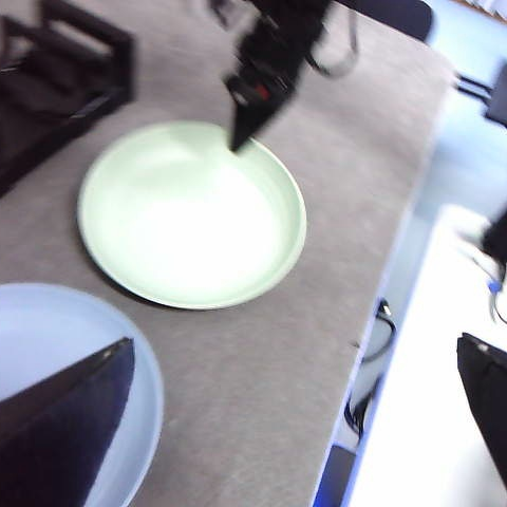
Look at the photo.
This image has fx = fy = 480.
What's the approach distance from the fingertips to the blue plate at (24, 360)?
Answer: 188 millimetres.
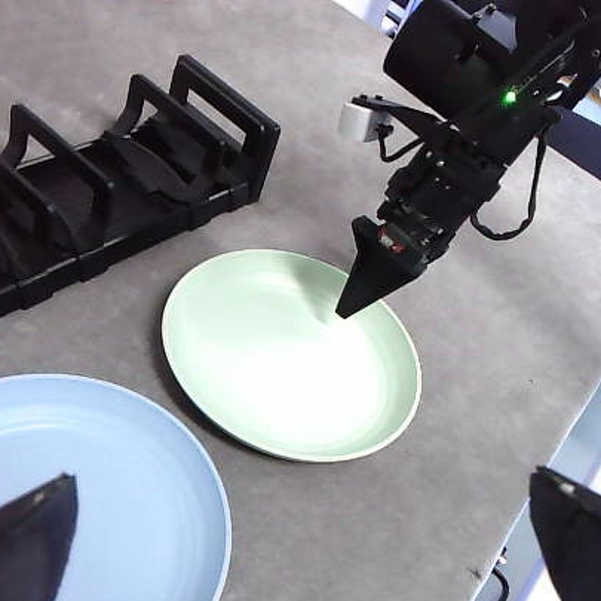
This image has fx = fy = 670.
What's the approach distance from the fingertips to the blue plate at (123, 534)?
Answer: 214 millimetres.
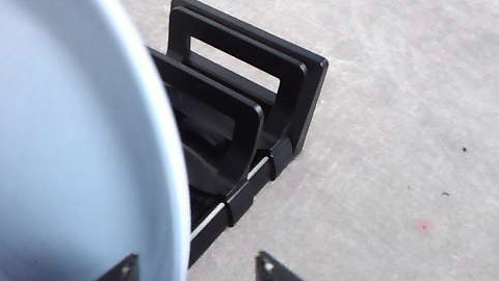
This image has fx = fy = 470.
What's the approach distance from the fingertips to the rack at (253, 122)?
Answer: 141 millimetres.
